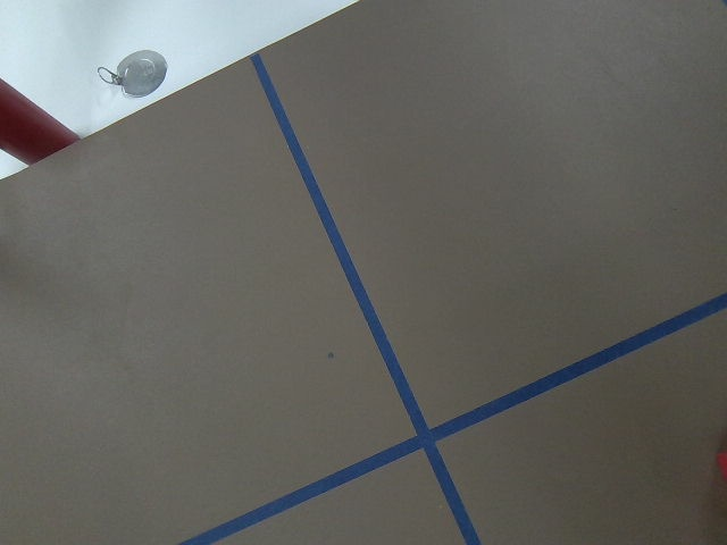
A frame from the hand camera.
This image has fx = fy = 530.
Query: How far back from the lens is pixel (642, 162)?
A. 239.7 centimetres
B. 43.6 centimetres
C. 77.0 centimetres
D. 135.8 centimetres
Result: B
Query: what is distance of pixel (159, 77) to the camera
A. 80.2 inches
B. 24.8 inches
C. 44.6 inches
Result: B
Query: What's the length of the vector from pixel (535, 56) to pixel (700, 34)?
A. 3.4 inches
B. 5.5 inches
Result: B
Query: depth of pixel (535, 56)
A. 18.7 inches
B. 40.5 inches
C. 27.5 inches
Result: A
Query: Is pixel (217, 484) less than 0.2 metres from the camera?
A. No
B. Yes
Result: A
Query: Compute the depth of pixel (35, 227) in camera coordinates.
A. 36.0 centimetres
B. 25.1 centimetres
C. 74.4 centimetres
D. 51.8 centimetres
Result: D
